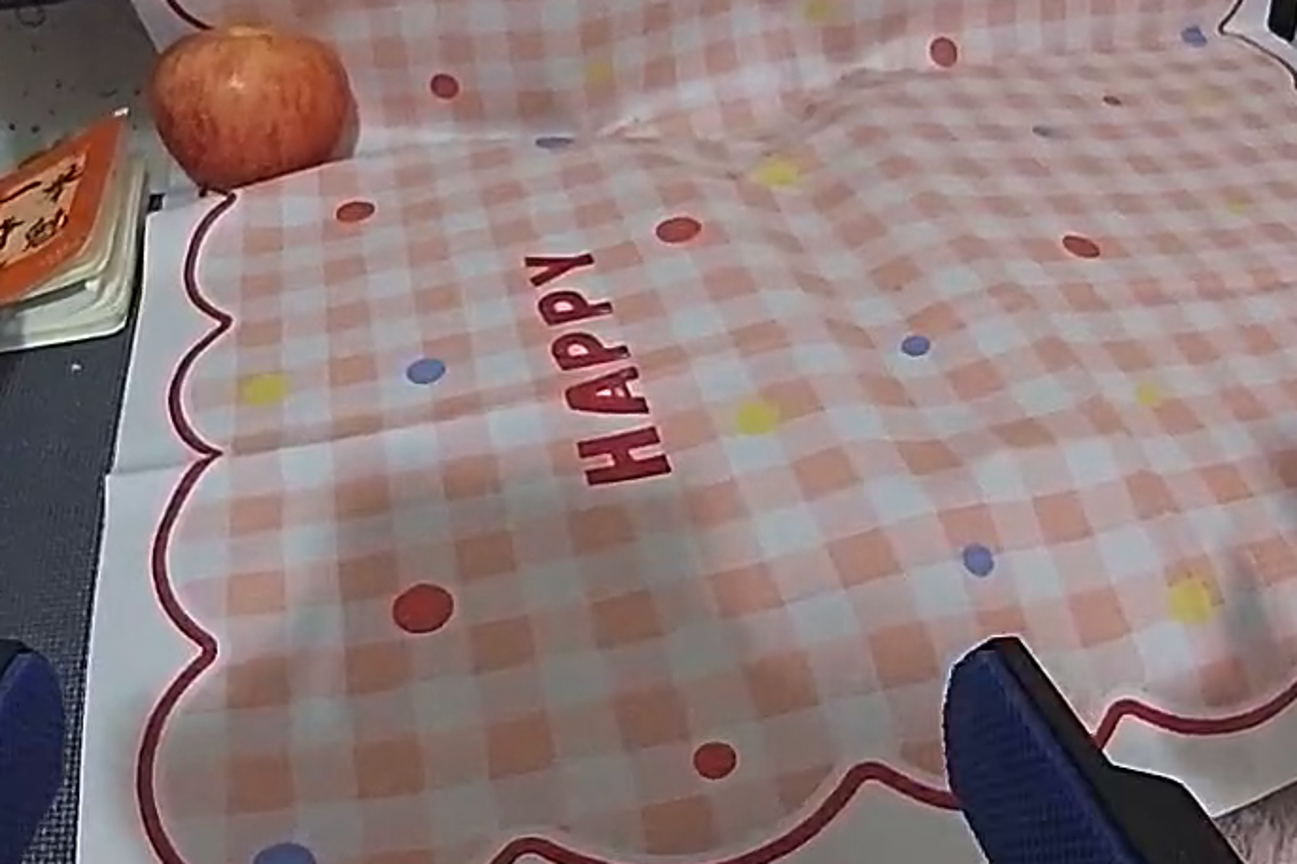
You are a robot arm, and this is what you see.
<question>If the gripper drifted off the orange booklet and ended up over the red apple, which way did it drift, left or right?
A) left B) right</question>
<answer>B</answer>
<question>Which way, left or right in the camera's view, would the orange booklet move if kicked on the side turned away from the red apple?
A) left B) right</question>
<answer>B</answer>
